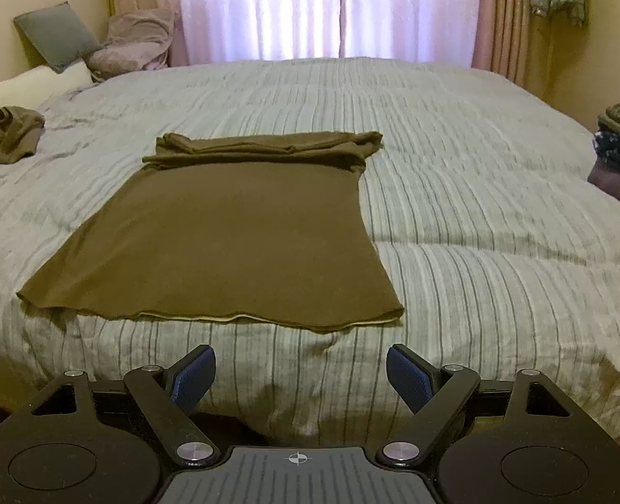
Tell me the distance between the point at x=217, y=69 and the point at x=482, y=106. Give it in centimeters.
103.9
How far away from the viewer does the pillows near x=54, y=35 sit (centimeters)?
109.7
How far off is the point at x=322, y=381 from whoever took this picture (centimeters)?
26.5
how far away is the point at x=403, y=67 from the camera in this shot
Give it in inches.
50.0
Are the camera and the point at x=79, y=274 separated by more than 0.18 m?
yes
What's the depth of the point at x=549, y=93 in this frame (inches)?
70.3
